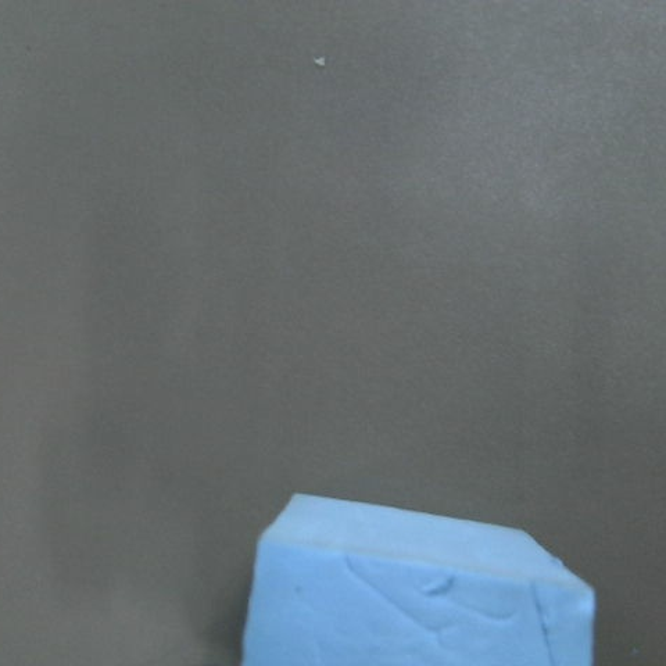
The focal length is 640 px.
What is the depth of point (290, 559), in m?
0.117
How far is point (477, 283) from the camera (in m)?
0.169
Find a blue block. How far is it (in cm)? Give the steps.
Pixel: (362, 583)
Endpoints: (254, 580), (580, 580)
Span in pixels = 580 - 254 = 326 px
Physical span ≈ 6.0 cm
Depth = focal length * physical span / span in pixels = 640 * 6.0 / 326 = 11.8 cm
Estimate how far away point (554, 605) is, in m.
0.112
